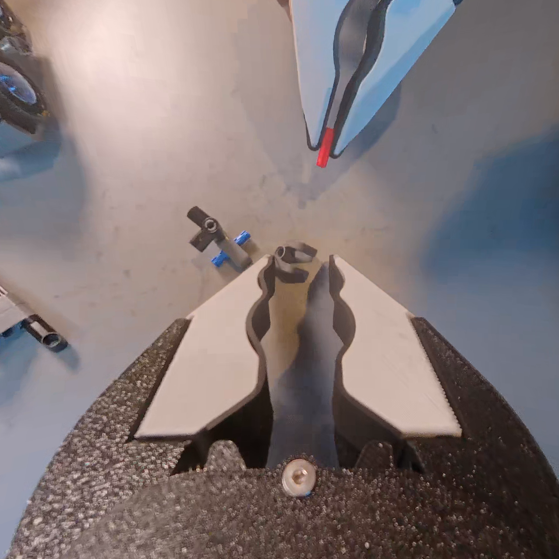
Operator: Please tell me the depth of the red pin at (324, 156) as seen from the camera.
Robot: The depth of the red pin at (324, 156) is 0.131 metres.
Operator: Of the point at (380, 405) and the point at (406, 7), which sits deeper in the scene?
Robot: Between the point at (380, 405) and the point at (406, 7), the greater distance from the camera belongs to the point at (406, 7).
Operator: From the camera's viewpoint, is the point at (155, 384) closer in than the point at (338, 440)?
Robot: yes
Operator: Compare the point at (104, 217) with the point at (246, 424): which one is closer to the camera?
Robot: When the point at (104, 217) and the point at (246, 424) are compared by distance to the camera, the closer is the point at (246, 424).
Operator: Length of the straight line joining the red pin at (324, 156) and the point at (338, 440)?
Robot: The vector from the red pin at (324, 156) to the point at (338, 440) has a length of 0.135 metres.
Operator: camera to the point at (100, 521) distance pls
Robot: The point at (100, 521) appears at a camera distance of 0.050 metres.
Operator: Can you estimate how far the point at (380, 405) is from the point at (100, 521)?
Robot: Measured in 3D, the distance from the point at (100, 521) to the point at (380, 405) is 0.056 metres.
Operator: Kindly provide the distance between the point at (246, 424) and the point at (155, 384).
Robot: In the real scene, the point at (246, 424) and the point at (155, 384) are separated by 0.025 metres, point to point.
